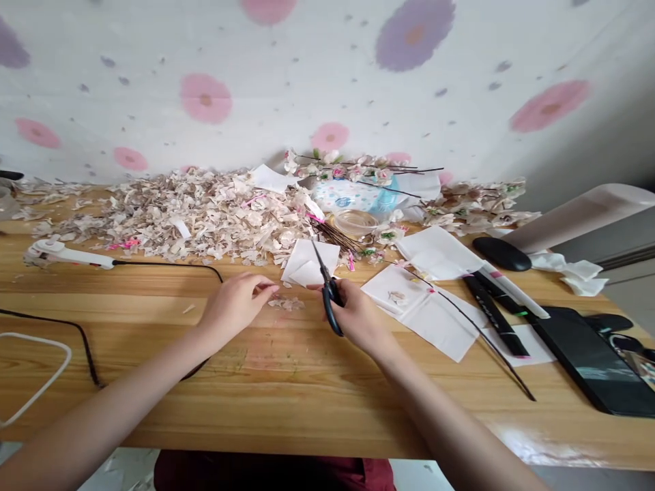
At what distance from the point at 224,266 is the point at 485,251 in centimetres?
50.4

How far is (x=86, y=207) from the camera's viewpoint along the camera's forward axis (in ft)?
1.234

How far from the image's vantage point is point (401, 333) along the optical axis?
354 millimetres

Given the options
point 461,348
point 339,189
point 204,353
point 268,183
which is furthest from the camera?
point 339,189

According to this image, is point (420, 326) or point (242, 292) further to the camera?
point (420, 326)

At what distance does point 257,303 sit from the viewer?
0.896 feet

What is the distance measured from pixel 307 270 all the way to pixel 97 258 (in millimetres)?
364

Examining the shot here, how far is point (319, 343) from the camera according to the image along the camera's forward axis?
0.316m

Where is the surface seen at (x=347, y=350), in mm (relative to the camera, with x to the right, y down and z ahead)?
(22, 194, 322)

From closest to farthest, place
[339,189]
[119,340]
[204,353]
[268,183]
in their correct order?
[204,353], [119,340], [268,183], [339,189]

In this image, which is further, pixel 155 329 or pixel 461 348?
pixel 461 348

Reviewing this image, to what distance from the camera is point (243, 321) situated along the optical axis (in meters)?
0.244

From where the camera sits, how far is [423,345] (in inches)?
13.83

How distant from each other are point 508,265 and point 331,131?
18.46 inches

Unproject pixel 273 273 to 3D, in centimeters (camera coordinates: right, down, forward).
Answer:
(-9.9, 6.7, 37.0)

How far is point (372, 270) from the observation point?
0.427 m

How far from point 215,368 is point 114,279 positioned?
257mm

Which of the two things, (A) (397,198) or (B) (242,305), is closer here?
(B) (242,305)

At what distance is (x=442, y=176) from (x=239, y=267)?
0.563 m

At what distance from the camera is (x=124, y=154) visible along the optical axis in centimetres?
38.5

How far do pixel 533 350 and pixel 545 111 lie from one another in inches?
20.97

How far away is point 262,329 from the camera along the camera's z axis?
307 mm

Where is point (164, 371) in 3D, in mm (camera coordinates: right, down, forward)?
(-168, 174, 191)
